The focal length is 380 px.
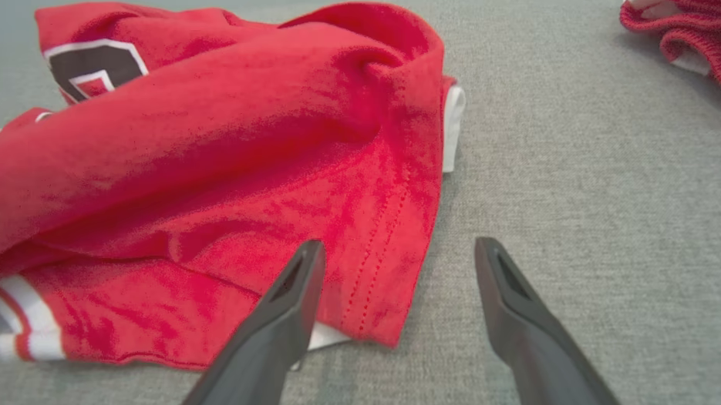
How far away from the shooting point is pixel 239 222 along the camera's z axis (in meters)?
0.14

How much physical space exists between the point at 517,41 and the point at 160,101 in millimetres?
202

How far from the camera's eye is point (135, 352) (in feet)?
0.41

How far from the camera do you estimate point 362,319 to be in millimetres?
115

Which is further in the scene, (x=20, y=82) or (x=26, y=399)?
(x=20, y=82)

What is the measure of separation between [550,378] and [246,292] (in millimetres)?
98

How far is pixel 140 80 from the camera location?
0.454ft

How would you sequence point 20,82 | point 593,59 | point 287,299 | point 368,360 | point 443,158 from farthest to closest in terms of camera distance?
point 20,82, point 593,59, point 443,158, point 368,360, point 287,299

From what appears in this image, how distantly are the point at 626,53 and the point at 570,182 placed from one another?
120 mm

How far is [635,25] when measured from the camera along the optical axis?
0.665 feet

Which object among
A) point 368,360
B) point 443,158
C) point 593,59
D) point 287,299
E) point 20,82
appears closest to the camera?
point 287,299

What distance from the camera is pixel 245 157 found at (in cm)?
13.9

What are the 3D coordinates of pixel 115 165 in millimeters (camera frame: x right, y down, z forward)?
(-80, -12, 128)

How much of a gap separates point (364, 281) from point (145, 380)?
77 millimetres

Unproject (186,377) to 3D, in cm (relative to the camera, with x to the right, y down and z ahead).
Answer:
(-5.5, 5.5, 12.0)

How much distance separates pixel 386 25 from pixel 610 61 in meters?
0.14

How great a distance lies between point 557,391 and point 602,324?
0.06 metres

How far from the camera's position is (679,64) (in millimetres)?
193

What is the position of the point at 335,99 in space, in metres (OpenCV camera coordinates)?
(-0.009, -0.037, 0.139)

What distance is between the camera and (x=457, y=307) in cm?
12.1

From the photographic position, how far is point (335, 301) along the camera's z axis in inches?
4.68

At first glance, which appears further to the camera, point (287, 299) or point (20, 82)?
point (20, 82)

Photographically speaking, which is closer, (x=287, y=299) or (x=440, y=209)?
(x=287, y=299)
